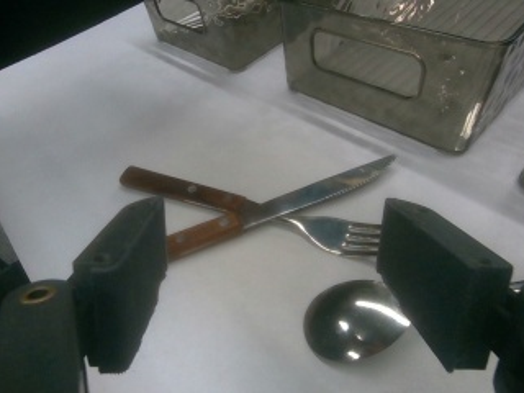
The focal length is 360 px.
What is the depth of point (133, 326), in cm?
7.4
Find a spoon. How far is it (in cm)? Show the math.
Pixel: (354, 321)
Edge pixels: (331, 287), (372, 354)
Span in the image = √((372 − 331)² + (354 − 287)²) = 79 px
Actual span ≈ 3.5 cm
Depth = focal length × actual span / span in the image = 360 × 3.5 / 79 = 15.9 cm
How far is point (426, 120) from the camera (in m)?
0.224
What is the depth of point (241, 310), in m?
0.188
